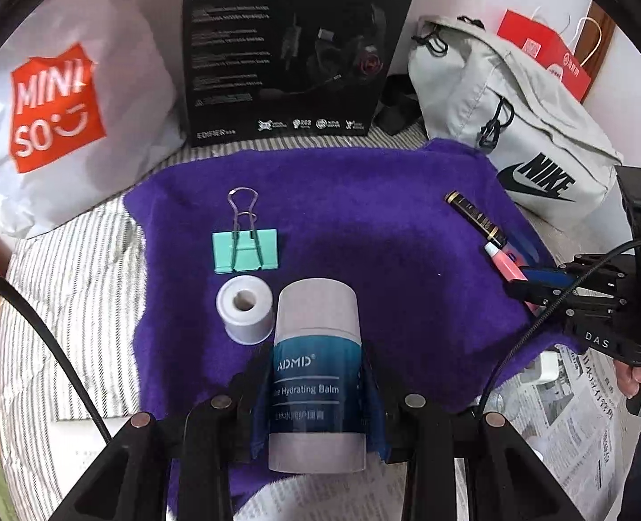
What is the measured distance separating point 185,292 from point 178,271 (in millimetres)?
13

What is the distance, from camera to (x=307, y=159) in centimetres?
21.1

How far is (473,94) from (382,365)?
11.48 inches

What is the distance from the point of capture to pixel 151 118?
0.183 metres

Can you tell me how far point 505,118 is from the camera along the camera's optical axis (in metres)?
0.219

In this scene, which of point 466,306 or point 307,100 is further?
point 307,100

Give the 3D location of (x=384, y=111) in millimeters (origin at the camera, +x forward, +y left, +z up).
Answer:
(330, -88, 206)

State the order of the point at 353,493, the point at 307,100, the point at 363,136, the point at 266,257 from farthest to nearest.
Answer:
the point at 363,136, the point at 307,100, the point at 266,257, the point at 353,493

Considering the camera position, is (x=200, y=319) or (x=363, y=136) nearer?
(x=200, y=319)

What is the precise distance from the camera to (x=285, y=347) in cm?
9.6

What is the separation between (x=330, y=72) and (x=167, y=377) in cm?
28.4

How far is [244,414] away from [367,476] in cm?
10.4

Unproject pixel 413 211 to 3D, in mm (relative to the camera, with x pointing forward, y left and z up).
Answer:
(238, -85, 46)

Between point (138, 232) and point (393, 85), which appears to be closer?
point (138, 232)

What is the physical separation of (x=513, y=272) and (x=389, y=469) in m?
0.190

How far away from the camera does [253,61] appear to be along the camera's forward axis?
195 mm

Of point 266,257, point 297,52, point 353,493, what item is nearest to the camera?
point 353,493

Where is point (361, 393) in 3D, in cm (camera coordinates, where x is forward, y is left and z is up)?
(9.1, -1.5, -4.8)

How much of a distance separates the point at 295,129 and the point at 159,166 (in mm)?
150

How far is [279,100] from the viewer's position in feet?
0.789

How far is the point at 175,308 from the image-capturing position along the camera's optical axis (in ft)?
0.436

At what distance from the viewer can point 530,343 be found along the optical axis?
0.490 ft

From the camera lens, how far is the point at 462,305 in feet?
0.620
